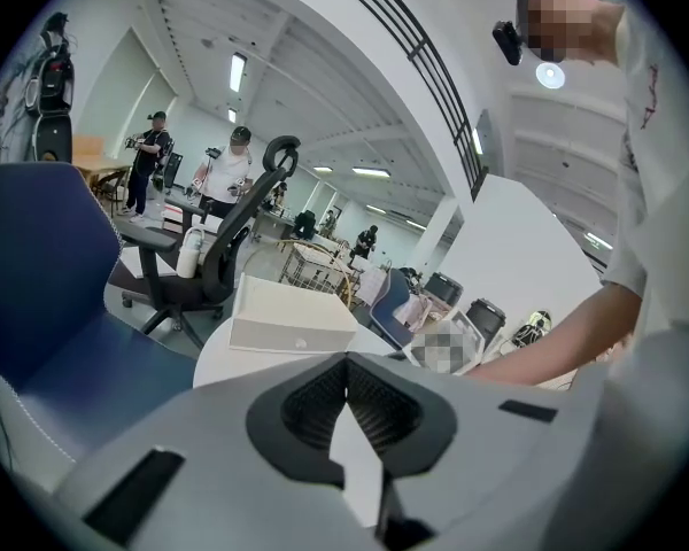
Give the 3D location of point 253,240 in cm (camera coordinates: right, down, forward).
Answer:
(-196.8, -74.6, 345.1)

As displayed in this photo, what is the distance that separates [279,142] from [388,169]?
369.5 centimetres

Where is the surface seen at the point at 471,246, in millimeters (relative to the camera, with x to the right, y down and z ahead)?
(2595, -586, 3053)

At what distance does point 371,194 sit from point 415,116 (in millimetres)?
3689

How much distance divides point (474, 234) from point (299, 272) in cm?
349.8

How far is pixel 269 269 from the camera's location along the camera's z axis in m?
2.675

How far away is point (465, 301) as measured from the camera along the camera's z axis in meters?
2.983

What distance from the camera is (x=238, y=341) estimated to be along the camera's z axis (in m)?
0.254

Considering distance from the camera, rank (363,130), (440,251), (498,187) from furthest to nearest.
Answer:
(440,251) → (498,187) → (363,130)

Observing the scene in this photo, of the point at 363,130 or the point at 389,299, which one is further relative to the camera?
the point at 363,130

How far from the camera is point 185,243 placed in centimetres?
54.6

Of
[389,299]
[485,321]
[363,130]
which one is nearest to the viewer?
[389,299]

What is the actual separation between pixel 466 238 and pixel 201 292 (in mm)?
4135

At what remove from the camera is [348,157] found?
12.645 feet

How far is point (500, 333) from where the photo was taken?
7.612 feet

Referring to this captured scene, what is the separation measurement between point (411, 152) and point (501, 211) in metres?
2.231

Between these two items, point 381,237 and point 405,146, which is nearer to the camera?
point 405,146

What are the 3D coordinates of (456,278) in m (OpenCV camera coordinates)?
(2.283, 0.071, 3.181)

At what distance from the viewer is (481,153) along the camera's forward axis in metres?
3.656

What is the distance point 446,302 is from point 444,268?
1059 millimetres

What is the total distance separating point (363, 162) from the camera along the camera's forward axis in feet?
12.247

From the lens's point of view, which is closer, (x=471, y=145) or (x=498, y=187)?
(x=471, y=145)

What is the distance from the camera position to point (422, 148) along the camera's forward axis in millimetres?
1830
